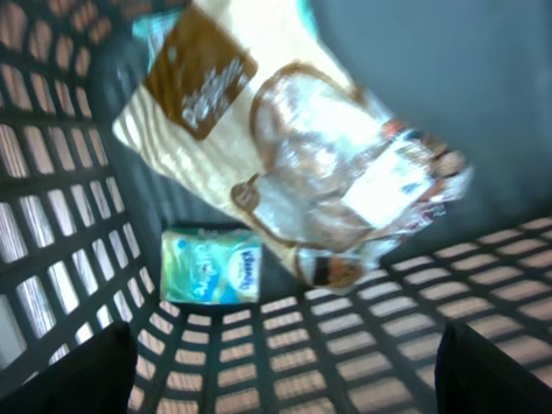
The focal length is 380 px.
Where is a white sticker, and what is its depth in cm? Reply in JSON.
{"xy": [395, 182], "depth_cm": 26.8}
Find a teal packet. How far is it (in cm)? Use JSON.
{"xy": [210, 257], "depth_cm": 28.1}
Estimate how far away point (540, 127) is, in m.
0.307
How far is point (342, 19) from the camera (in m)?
0.287
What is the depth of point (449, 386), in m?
0.085
